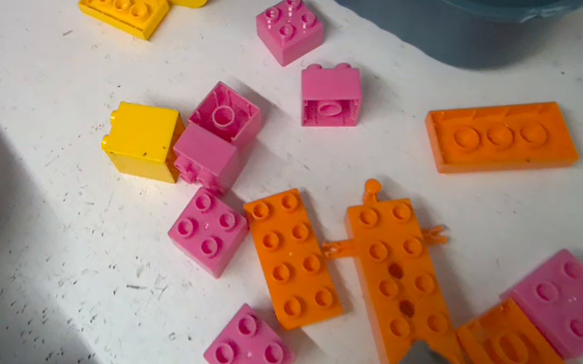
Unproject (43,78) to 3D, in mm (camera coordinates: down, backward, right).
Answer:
(-69, -321, -179)

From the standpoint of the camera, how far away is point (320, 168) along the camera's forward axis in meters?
0.302

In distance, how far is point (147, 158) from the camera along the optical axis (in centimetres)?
26.9

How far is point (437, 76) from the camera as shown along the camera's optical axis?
32.3 centimetres

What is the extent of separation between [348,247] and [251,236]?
51 millimetres

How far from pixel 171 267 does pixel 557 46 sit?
257mm

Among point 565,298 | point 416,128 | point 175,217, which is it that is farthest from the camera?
point 416,128

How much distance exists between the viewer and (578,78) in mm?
323

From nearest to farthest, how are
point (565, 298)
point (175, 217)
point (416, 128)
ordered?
point (565, 298)
point (175, 217)
point (416, 128)

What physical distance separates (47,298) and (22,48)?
0.180 m

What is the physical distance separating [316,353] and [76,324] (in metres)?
0.127

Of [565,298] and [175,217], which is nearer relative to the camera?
[565,298]

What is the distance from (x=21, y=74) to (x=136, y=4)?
0.326ft

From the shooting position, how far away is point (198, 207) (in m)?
0.271

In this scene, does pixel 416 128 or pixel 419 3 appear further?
pixel 416 128

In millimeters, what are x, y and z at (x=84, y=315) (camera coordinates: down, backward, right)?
(70, -269, -116)

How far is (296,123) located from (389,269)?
0.310 ft

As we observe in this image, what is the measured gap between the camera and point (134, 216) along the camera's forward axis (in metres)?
0.289

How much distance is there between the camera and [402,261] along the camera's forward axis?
267 mm

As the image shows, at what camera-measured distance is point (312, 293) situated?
0.268 meters

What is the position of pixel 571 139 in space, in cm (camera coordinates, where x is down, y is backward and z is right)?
(-2.4, -29.4, 13.5)

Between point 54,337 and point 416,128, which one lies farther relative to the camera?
point 416,128

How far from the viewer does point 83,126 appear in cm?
30.9
